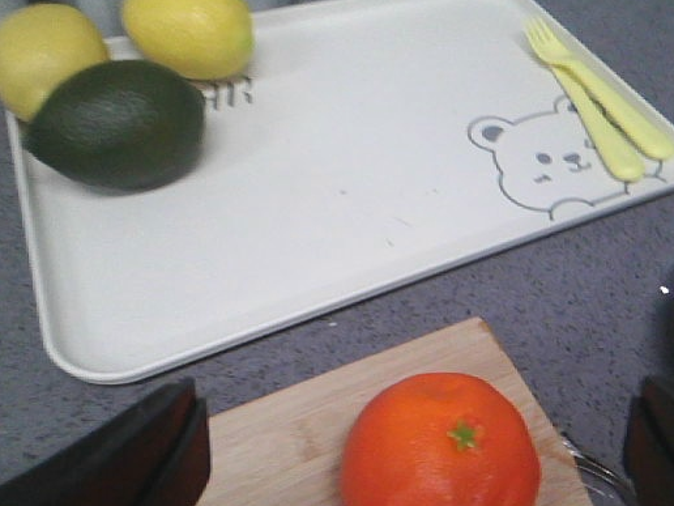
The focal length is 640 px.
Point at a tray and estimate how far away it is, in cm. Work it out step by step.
Location: (355, 175)
Edges: (31, 255), (594, 56)
Apparent size = √((594 − 31)² + (255 − 56)²) = 597 px
Actual size ≈ 37.8 cm
Depth = focal length × actual size / apparent size = 640 × 37.8 / 597 = 40.5 cm
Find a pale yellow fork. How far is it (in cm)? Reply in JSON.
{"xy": [547, 46], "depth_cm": 47.1}
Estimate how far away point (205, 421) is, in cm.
10.6
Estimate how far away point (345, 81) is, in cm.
44.1
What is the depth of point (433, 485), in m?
0.208
